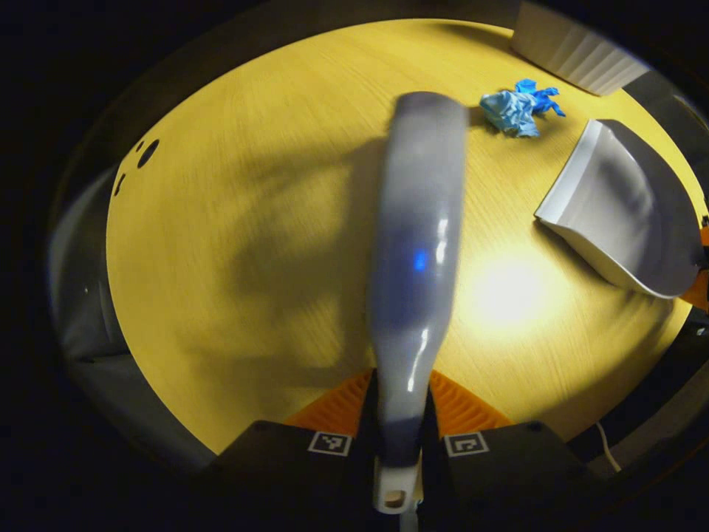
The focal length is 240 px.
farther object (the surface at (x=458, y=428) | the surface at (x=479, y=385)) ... the surface at (x=479, y=385)
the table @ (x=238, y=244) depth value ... 15.7 cm
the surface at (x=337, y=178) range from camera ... 14.6 cm
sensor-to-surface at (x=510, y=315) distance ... 12.6 cm
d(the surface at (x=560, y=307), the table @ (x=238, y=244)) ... 23.9 cm
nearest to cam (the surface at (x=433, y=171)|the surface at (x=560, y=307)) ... the surface at (x=433, y=171)
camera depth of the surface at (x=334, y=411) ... 8.6 cm
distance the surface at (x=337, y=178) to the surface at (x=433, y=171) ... 7.1 cm
